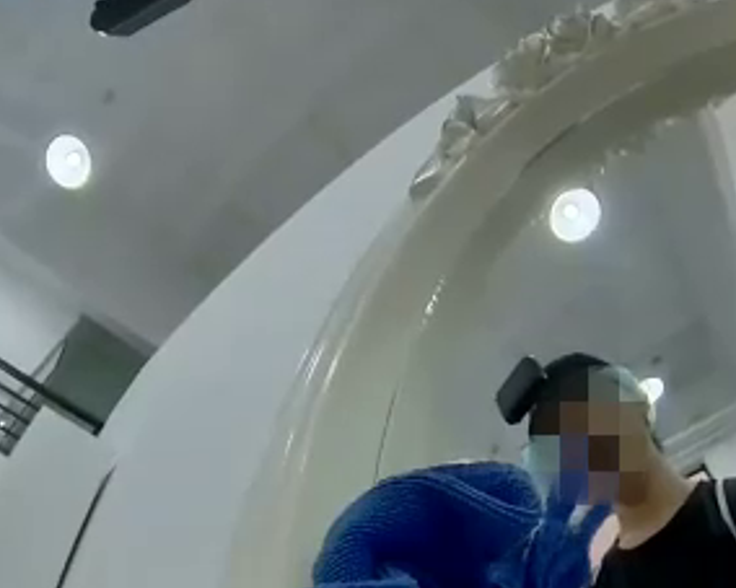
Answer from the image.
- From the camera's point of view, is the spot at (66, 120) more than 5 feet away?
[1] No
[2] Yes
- 2
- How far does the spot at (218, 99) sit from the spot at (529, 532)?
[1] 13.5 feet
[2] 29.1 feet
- 1
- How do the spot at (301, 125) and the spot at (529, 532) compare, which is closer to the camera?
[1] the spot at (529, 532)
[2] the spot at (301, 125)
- 1
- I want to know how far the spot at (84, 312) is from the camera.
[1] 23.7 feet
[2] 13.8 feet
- 2
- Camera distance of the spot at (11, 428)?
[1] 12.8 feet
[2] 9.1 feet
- 2
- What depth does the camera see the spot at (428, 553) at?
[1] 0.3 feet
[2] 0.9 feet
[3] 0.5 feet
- 1
